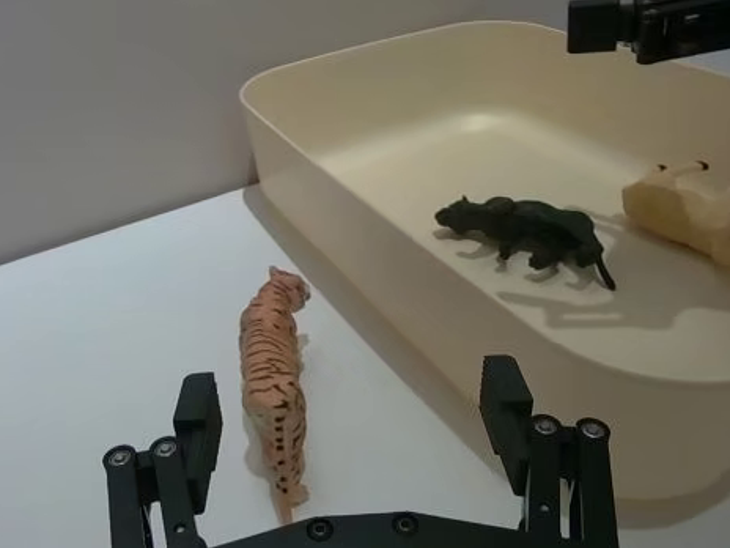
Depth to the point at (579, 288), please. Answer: Around 341 millimeters.
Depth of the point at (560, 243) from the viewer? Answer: Around 352 millimeters.
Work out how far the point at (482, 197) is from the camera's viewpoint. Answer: Around 415 millimeters.
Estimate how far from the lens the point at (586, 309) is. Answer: Around 329 millimeters.
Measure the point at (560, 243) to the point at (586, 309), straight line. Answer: Around 43 millimeters.
